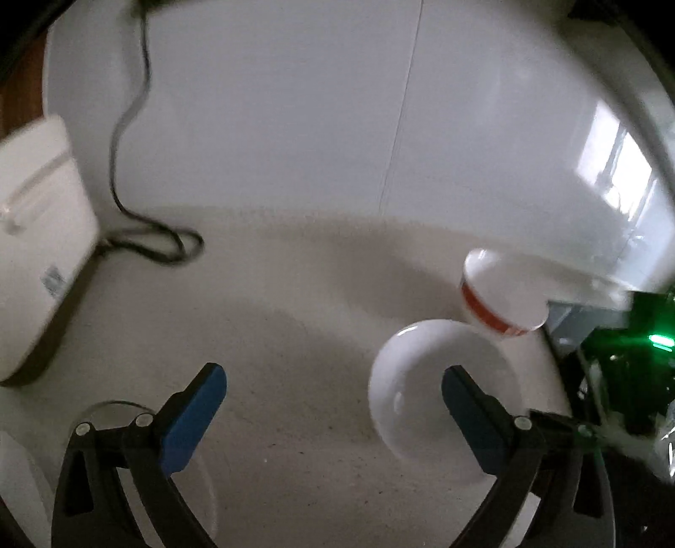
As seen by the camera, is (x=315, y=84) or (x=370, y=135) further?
(x=370, y=135)

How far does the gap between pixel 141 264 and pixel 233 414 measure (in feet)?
0.722

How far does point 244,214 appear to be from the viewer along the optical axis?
0.296 metres

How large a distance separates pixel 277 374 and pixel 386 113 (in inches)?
10.45

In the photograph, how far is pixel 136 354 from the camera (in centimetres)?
17.4

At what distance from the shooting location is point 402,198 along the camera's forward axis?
0.292 m

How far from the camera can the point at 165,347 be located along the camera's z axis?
0.185 meters

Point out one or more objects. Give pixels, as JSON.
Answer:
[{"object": "black cable", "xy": [174, 233]}, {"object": "white appliance", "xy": [38, 253]}]

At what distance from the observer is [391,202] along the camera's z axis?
0.296 meters

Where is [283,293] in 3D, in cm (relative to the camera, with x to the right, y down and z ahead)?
(-4.8, 0.7, 24.8)

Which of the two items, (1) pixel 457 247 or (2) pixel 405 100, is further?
(1) pixel 457 247

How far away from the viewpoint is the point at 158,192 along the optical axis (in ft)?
0.877

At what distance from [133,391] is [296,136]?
284 millimetres

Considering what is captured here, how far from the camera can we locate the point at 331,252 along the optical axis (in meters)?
0.303

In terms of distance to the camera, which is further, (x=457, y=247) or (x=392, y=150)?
(x=457, y=247)

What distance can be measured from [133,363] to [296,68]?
0.310 m

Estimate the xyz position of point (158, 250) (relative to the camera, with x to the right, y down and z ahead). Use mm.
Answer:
(-216, -45, 267)

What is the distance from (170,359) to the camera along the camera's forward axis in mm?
179
